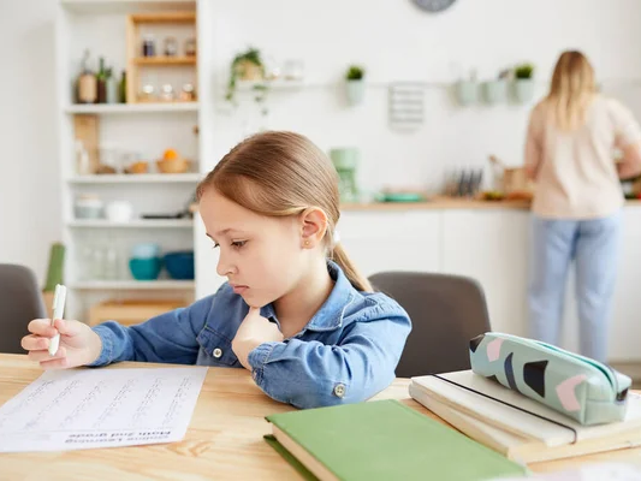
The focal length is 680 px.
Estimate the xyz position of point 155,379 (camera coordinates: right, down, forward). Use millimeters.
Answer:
(-256, 216, 1067)

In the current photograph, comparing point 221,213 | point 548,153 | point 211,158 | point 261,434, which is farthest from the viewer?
point 211,158

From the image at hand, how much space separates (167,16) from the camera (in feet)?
12.4

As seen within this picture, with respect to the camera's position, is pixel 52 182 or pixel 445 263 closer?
pixel 445 263

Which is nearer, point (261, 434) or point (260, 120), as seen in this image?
point (261, 434)

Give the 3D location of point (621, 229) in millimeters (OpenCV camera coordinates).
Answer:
(1478, -56, 3331)

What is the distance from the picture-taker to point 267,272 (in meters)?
1.11

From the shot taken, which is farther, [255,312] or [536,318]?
[536,318]

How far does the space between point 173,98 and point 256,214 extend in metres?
3.02

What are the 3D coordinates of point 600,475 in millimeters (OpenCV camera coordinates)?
(248, 208, 601)

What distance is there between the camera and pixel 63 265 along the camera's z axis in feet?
12.5

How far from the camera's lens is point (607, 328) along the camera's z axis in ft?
11.0

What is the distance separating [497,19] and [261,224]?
3.28m

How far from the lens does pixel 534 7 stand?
3933 millimetres

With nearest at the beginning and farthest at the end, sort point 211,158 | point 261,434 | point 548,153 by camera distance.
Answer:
point 261,434 < point 548,153 < point 211,158

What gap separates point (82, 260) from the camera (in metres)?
4.01

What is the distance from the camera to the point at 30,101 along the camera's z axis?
4074 millimetres

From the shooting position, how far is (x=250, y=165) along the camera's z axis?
1.13m

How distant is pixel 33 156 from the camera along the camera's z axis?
4.11 metres

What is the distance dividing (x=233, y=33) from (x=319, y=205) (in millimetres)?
3090

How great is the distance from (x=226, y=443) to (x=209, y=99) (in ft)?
10.8

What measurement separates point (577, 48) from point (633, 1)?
0.41 m

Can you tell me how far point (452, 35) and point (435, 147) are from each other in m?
0.65
